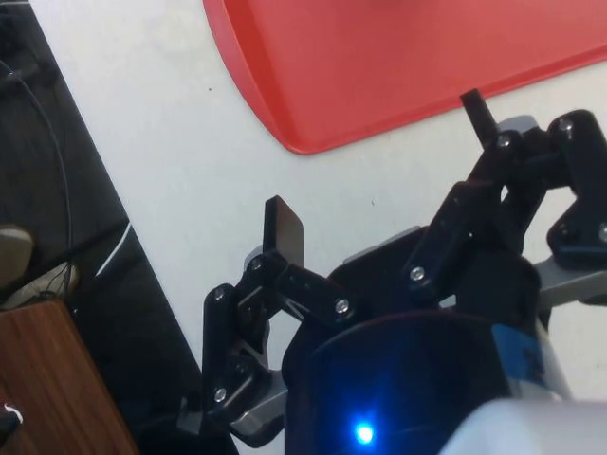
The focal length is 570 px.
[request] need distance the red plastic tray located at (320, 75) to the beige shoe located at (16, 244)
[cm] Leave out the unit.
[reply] 147.7
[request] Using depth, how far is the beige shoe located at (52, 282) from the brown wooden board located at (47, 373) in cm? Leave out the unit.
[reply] 71.3
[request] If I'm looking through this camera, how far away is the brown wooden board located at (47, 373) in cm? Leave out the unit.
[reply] 88.2
